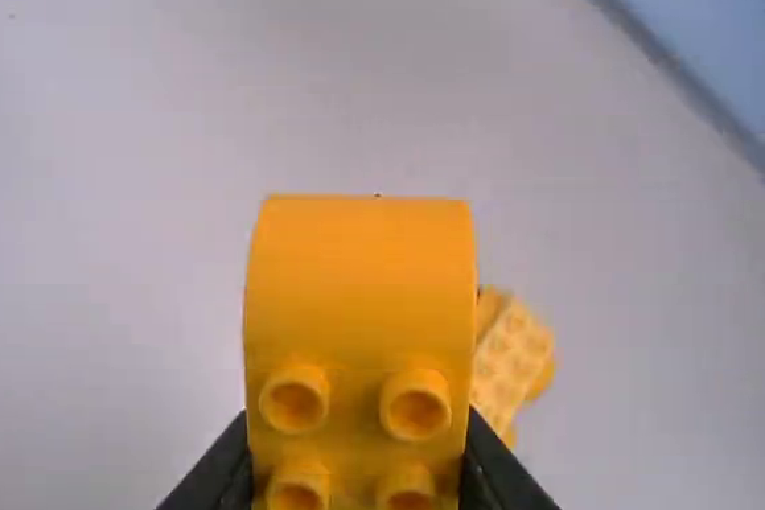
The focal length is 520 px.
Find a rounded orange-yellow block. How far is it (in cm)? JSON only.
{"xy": [362, 283], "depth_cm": 7.4}
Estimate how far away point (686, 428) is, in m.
0.32
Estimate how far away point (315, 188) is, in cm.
28.6
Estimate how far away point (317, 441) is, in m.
0.08
